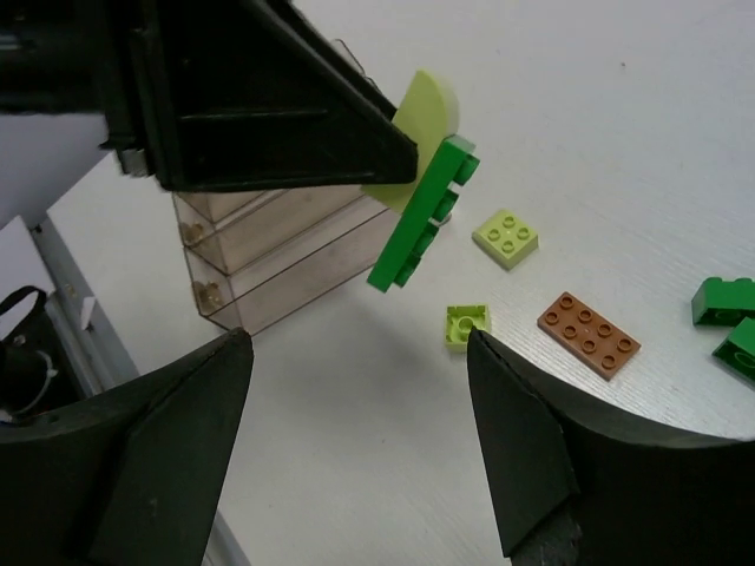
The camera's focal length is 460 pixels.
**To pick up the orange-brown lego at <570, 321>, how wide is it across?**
1.3 in

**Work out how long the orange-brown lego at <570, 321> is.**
2.4 in

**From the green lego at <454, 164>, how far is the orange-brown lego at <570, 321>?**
8.5 in

